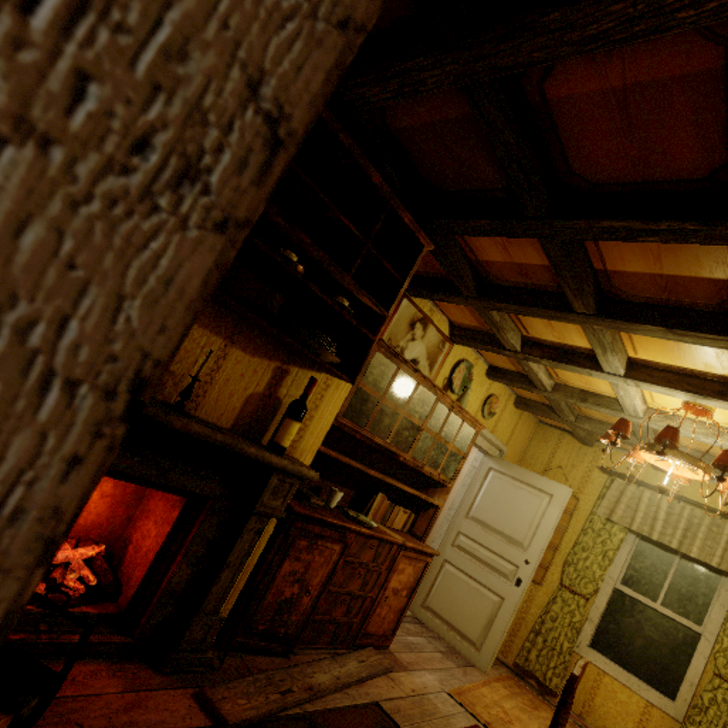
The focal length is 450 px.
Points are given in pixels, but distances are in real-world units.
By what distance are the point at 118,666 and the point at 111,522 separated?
2.54 feet

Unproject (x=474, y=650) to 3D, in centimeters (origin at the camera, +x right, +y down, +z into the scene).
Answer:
(116, 301, 448)

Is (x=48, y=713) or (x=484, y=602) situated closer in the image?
(x=48, y=713)

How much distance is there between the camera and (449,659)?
14.2 feet

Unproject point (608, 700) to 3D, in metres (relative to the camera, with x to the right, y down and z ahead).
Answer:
(2.50, 3.44, 4.26)

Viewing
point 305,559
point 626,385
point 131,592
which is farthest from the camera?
point 626,385

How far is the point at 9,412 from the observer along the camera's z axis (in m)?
0.31

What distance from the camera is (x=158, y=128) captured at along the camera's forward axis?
0.33m

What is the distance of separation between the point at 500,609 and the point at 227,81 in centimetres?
523

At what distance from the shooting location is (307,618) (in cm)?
298

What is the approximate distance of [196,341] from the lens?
223 centimetres

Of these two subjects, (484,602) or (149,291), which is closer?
(149,291)

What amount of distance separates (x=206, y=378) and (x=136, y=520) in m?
1.06

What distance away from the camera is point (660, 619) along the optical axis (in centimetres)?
438

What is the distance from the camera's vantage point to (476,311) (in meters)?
3.83

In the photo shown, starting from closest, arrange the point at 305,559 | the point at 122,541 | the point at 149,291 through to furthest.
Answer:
1. the point at 149,291
2. the point at 122,541
3. the point at 305,559

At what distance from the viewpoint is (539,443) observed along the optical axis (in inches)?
235

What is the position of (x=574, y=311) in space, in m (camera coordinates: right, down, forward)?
(1.29, -0.31, 2.75)

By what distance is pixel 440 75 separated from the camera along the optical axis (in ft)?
5.66

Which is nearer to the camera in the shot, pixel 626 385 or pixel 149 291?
pixel 149 291

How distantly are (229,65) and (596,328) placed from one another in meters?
2.89

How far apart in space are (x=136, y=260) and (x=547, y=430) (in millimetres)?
6317

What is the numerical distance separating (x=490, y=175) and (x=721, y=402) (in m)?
2.10
